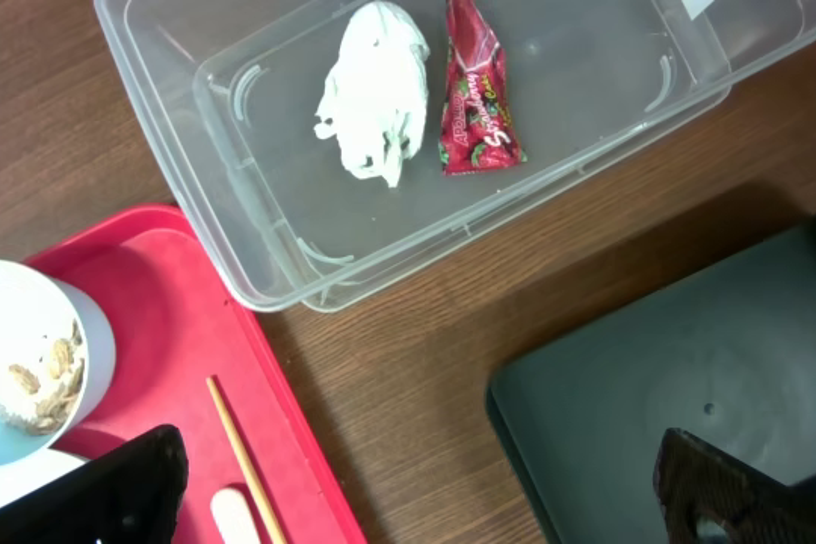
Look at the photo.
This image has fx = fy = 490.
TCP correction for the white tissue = left: 3.1 cm; up: 3.7 cm
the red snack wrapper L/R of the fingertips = right
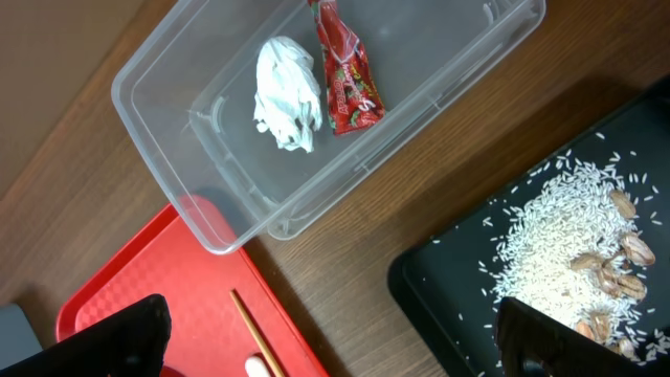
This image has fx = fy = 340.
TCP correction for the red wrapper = right: 2.1 cm; up: 0.7 cm
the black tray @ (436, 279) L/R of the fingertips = right
